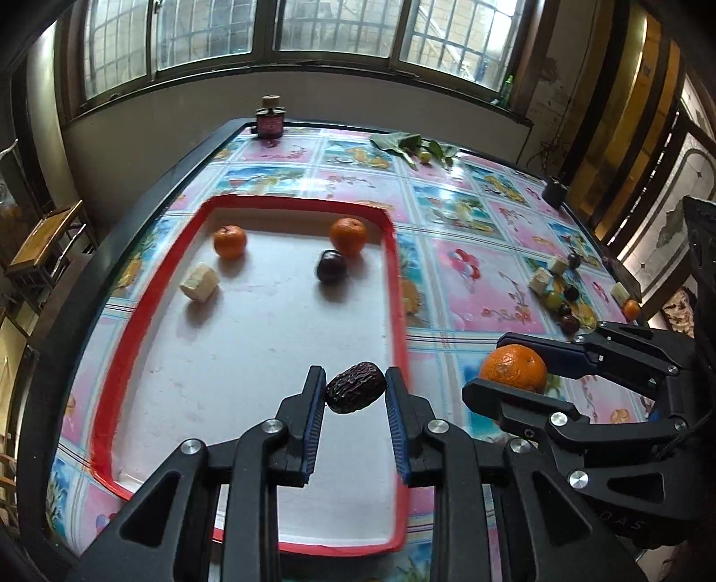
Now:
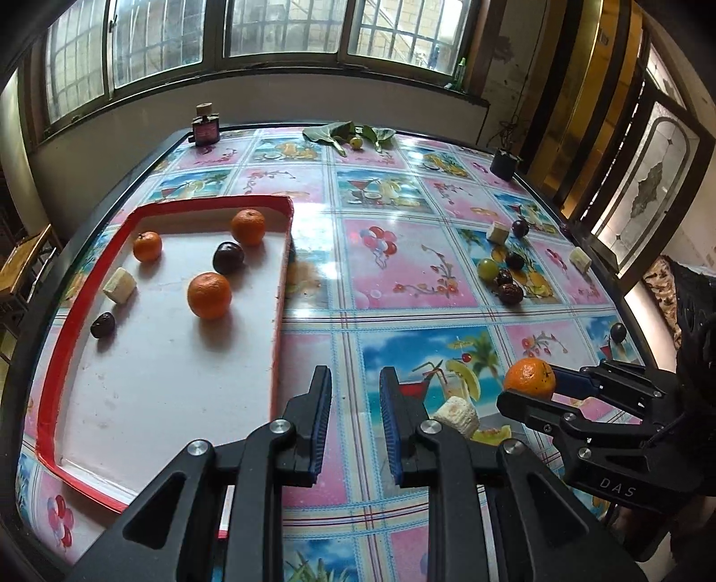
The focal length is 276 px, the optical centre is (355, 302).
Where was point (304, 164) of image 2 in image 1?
[379, 173]
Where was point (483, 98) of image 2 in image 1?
[527, 118]
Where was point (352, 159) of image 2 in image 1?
[423, 174]
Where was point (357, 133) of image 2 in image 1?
[423, 147]
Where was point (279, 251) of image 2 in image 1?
[379, 265]
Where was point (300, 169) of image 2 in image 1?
[377, 179]
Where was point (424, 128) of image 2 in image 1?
[470, 143]
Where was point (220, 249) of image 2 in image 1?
[326, 256]
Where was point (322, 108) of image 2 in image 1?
[371, 113]
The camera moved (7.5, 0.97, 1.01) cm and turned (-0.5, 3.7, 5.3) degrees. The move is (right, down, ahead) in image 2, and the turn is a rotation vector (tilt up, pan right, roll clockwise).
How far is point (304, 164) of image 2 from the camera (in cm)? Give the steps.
In image 1: (379, 173)
Lens distortion: too large to triangulate
Depth ≈ 40.2 cm
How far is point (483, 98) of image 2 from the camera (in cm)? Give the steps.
In image 1: (527, 118)
Lens distortion: too large to triangulate
Depth ≈ 103.9 cm
